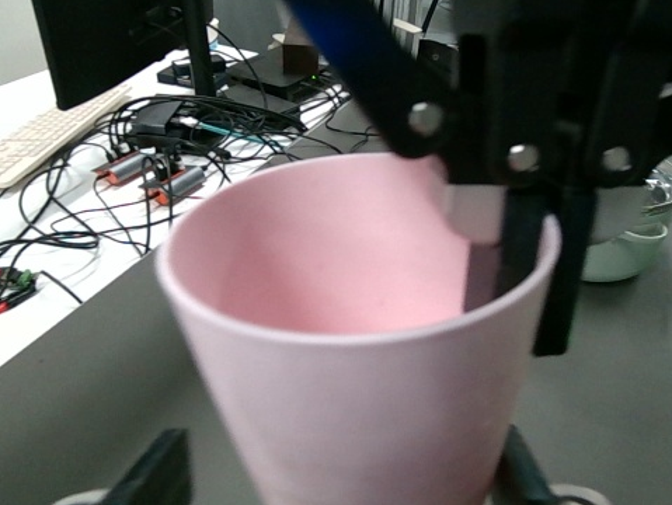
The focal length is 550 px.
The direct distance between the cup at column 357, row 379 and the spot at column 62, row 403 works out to 61 cm.
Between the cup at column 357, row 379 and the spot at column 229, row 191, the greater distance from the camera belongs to the spot at column 229, row 191.
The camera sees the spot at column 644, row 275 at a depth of 80 cm.
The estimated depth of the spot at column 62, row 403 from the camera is 61 cm.
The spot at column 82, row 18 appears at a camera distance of 83 cm.
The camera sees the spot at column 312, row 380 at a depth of 9 cm.
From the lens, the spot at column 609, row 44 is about 10 cm away.
